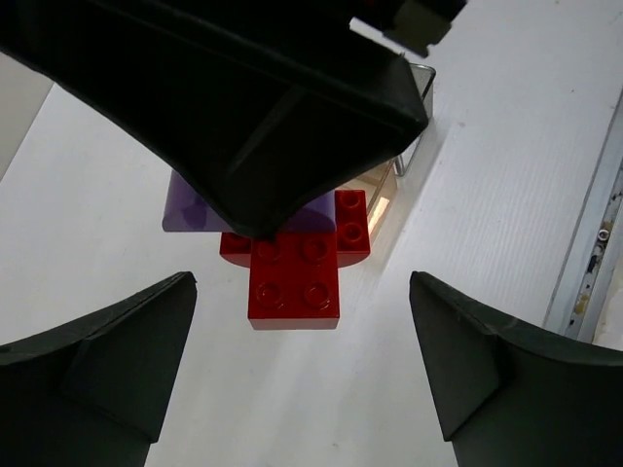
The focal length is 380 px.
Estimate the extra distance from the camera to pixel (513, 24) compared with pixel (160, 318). 25.1cm
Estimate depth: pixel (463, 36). 38.1cm
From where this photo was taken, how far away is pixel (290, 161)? 8.9cm
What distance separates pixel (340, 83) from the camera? 6.0cm
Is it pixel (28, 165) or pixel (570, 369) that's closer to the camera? pixel (570, 369)
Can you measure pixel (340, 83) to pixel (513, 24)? 40.7cm
